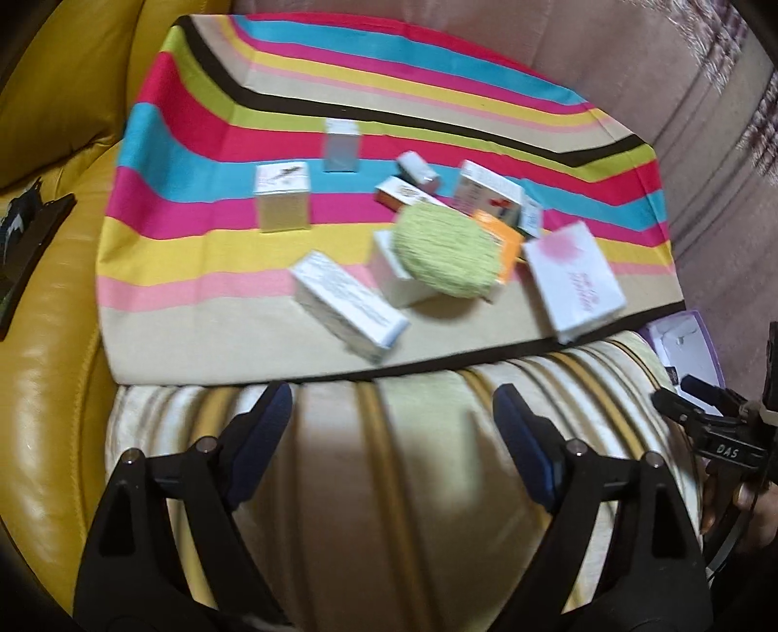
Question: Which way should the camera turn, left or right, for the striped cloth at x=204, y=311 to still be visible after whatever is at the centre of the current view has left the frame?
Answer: left

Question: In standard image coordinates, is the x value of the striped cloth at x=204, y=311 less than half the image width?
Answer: yes

